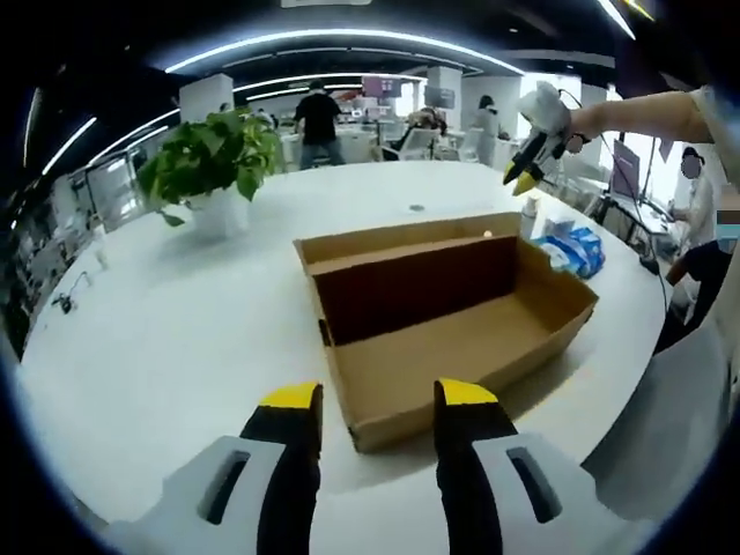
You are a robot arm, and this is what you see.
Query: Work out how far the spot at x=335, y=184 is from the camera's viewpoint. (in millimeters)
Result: Around 768mm
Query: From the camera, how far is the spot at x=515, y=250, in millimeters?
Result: Around 316mm
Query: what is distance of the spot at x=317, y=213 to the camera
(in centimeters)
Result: Around 57cm
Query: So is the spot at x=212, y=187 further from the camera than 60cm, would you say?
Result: No
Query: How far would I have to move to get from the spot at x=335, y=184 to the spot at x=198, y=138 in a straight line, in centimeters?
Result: Around 51cm
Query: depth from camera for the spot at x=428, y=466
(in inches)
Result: Around 6in
